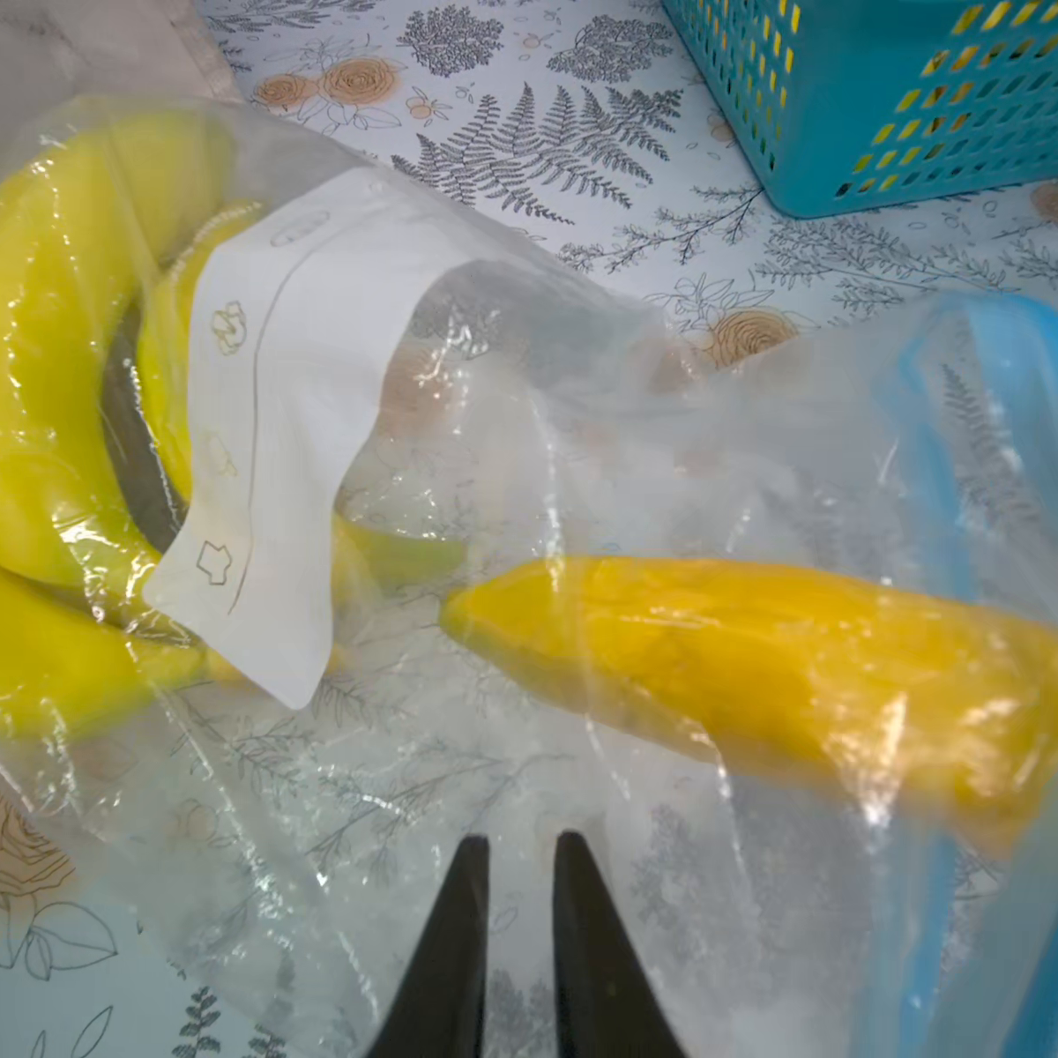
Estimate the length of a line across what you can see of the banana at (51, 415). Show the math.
True size ≈ 11.3 cm
Edges: (33, 579), (84, 132)
Size in the image = √((84 - 33)² + (579 - 132)²) = 450 px
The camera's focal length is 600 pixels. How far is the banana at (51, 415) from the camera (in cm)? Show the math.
Depth = focal length × true size / size in the image = 600 × 11.3 / 450 = 15.1 cm
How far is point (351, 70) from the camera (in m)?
0.322
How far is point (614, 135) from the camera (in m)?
0.298
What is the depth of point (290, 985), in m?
0.158
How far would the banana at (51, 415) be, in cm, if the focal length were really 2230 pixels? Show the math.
Depth = focal length × true size / size in the image = 2230 × 11.3 / 450 = 56.0 cm
